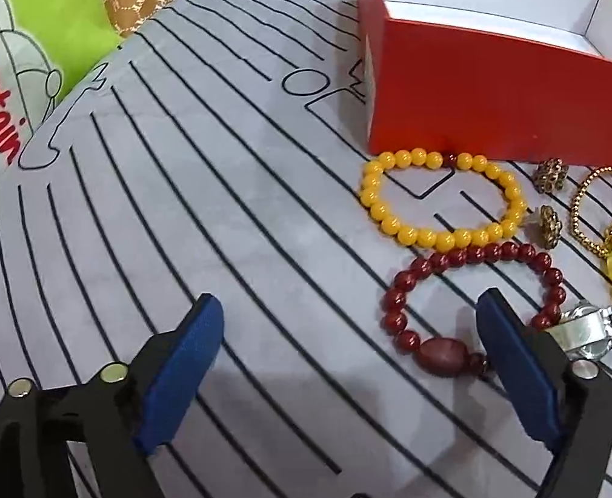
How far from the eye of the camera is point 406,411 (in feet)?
0.353

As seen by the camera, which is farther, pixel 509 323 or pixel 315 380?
pixel 315 380

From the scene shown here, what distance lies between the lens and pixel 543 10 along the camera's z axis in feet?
0.734

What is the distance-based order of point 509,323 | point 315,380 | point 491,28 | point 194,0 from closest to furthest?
point 509,323
point 315,380
point 491,28
point 194,0

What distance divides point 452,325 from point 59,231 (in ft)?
0.546

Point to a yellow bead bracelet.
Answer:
[468,235]

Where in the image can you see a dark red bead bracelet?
(443, 353)

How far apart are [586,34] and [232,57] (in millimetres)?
319

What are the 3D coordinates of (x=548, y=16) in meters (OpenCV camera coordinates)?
(0.211, -0.198, 0.227)

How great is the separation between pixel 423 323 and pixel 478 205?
0.194ft

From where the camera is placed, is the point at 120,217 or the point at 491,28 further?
the point at 491,28

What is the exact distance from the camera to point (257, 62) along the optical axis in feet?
0.652

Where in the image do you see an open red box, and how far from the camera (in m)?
[498, 100], 0.126 m

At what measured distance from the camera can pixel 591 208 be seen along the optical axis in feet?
0.464

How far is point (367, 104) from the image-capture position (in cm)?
16.7

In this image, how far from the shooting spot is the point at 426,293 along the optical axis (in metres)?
0.129

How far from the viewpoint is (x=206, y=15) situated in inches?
9.25

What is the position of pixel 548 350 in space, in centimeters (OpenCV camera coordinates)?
(5.9, 2.8, 7.6)

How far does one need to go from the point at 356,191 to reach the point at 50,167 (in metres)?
0.160

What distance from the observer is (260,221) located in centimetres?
14.5

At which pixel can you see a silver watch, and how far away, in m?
[589, 323], 0.100 m
